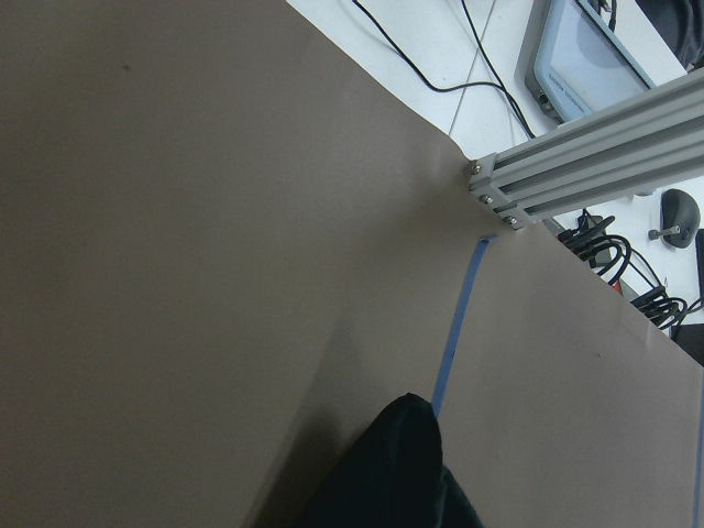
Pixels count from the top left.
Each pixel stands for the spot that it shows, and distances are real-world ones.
Measured point to point, point (491, 262) and point (633, 117) are one hundred fifty-two millimetres apart.
The extra depth of point (539, 352) over point (624, 124) is one hundred twenty-three millimetres.
Point (539, 352) lies at a distance from point (537, 284) of about sixty millimetres.
